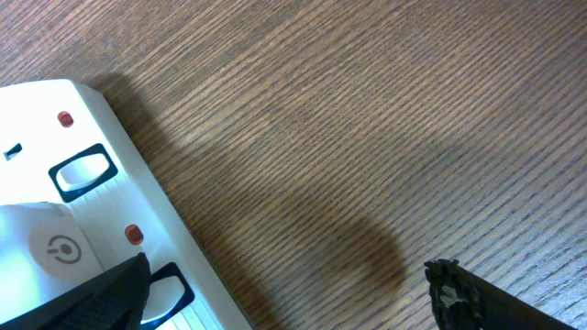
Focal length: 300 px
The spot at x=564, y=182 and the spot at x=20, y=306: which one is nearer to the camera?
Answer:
spot at x=20, y=306
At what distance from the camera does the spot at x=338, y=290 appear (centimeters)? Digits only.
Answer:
11.3
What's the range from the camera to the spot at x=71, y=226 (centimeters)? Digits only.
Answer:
9.0
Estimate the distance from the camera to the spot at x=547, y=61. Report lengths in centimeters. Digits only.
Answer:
11.1
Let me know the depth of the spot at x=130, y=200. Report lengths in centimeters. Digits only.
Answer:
10.9
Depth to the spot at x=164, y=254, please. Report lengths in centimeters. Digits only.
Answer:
10.6
